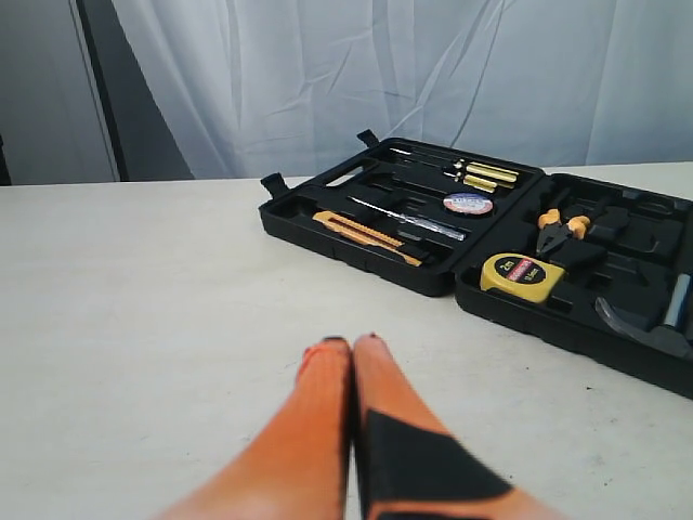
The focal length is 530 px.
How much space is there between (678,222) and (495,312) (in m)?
0.240

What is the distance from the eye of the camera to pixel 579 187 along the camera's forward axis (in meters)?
0.594

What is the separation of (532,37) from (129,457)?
0.654m

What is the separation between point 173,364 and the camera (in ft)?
1.308

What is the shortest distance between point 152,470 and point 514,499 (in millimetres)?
313

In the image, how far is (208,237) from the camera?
1.827 ft

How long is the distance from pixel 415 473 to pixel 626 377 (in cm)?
37.6

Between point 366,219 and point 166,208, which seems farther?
point 166,208

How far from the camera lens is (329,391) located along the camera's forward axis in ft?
0.296

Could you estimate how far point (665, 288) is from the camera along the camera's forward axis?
1.411 feet

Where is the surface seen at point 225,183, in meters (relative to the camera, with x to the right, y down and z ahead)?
(-0.149, -0.066, 0.669)

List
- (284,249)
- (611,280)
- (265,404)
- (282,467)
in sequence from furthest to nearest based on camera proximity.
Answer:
(284,249) → (611,280) → (265,404) → (282,467)

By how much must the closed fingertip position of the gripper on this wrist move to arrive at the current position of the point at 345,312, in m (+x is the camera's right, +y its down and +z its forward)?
(-0.001, 0.033, 0.329)

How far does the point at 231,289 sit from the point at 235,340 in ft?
0.230

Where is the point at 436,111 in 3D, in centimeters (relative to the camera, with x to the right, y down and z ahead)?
(12.9, -17.4, 74.4)

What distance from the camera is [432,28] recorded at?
2.259 feet

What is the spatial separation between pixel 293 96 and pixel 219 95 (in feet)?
0.335

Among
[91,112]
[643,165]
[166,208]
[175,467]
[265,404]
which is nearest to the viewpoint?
[175,467]

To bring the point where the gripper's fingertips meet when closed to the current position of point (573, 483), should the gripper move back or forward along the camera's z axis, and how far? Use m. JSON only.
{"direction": "forward", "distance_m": 0.193}

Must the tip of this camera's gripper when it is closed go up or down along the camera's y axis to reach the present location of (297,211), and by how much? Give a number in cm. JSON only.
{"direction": "up", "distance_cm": 5.8}

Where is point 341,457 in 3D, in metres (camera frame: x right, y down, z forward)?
(0.000, 0.030, 0.073)

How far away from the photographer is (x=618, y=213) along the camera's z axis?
530 mm

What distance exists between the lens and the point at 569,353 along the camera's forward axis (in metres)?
0.404

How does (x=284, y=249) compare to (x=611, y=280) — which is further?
(x=284, y=249)

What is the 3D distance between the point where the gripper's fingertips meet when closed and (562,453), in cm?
26.8

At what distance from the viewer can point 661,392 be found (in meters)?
0.370

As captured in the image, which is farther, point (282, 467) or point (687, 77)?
point (687, 77)
